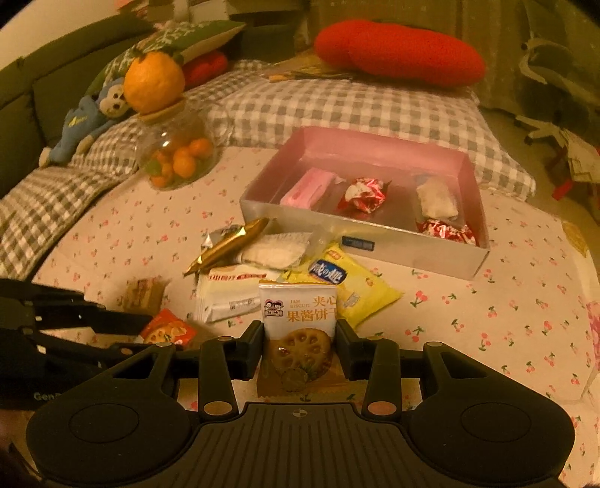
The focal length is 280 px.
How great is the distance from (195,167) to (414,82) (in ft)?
1.40

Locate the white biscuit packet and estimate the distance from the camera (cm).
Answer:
(298,312), 13.5 cm

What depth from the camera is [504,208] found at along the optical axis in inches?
12.16

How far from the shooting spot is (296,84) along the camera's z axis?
47.4cm

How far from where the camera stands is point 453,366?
7.2 centimetres

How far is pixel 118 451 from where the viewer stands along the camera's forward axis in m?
0.03

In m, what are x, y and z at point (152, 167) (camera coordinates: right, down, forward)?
(-0.232, -0.142, 0.375)

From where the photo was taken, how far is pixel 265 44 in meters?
0.69

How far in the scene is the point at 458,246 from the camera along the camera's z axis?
0.727 feet

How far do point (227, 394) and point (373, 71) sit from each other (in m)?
0.54

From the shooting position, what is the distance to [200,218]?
344mm

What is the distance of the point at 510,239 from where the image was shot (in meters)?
0.27

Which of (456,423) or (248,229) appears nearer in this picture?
(456,423)

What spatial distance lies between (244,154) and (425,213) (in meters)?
0.30

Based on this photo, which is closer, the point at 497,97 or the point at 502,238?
the point at 502,238

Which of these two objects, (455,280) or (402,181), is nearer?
(455,280)

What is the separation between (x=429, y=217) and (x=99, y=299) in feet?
1.28

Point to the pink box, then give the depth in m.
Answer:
(360, 246), 0.264 m

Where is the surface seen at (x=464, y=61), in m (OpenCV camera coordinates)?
(0.306, -0.370, 0.357)
